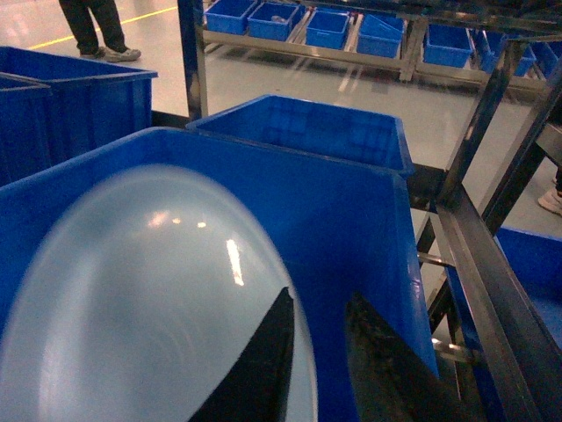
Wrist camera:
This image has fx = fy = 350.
Q: the surface at (133, 367) vs the surface at (386, 368), which is further away
A: The surface at (133, 367)
Q: the surface at (81, 136) vs the surface at (280, 373), which is further away
A: The surface at (81, 136)
Q: the surface at (111, 202) vs the surface at (227, 288), which is further away
A: The surface at (111, 202)
Q: The surface at (133, 267) is less than 0.08 m from camera, true?
A: No
